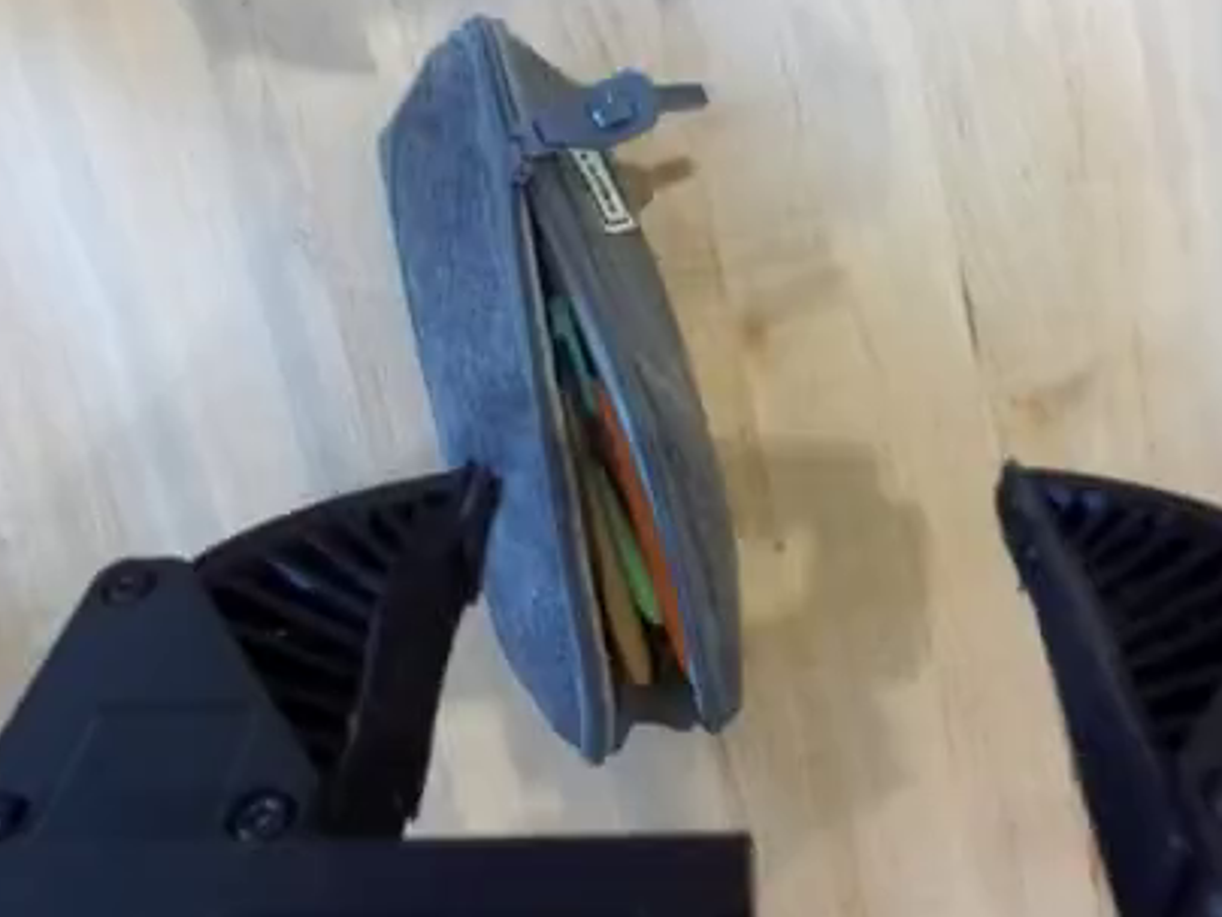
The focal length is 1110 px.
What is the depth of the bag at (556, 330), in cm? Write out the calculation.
True span: about 21.7 cm
Edge pixels: (537, 54), (587, 757)
Span in pixels = sqrt((587 - 537)^2 + (757 - 54)^2) = 705 px
Distance from the camera = focal length * true span / span in pixels = 1110 * 21.7 / 705 = 34.2 cm
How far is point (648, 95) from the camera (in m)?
0.306
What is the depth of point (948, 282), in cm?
42.7
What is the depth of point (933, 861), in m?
0.434
